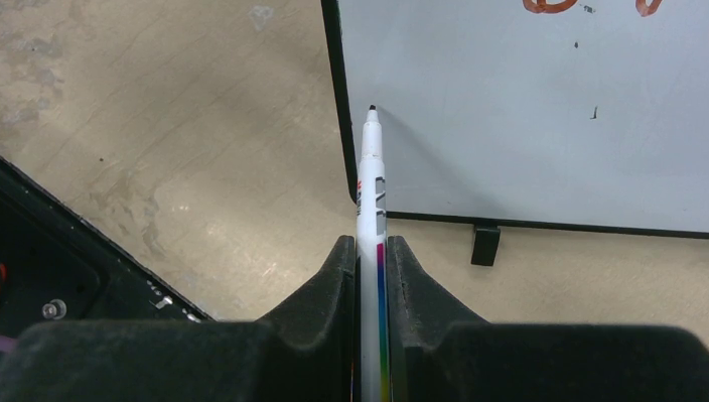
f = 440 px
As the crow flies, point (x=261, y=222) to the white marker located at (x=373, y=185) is 0.149 meters.
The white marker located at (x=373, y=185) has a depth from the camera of 0.155 meters.
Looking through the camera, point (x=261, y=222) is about 0.287 meters away.
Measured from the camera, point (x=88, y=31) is 0.303 meters away.
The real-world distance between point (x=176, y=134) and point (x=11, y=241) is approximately 0.129 meters.
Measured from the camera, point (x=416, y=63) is 0.173 meters away.
